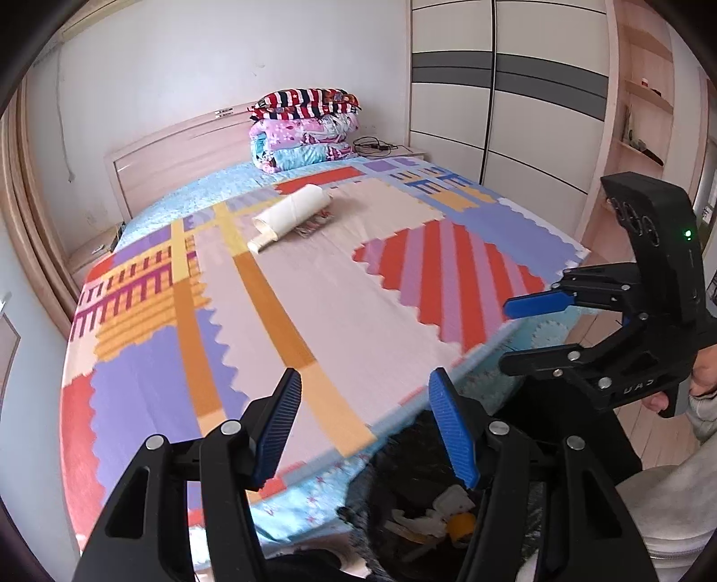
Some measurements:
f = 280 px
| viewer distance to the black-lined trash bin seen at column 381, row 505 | 238 mm |
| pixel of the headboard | column 179, row 151 |
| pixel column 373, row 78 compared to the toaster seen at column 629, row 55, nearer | No toaster in view |
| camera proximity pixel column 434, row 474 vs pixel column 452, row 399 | Pixel column 452, row 399 |
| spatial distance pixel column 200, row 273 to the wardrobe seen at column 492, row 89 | 2071 mm |
